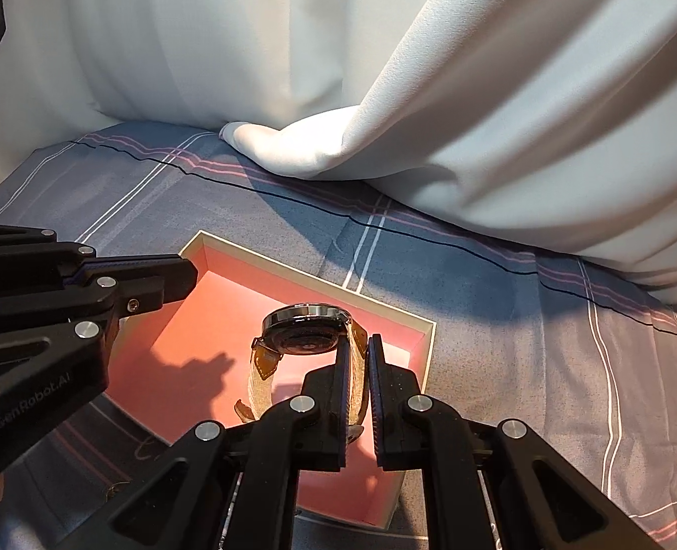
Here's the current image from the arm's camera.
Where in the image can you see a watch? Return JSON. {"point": [307, 328]}
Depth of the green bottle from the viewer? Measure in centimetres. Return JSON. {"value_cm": null}
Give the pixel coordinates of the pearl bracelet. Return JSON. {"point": null}
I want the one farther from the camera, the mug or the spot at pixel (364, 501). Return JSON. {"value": null}
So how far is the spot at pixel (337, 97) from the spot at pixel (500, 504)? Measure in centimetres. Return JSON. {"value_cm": 39.9}
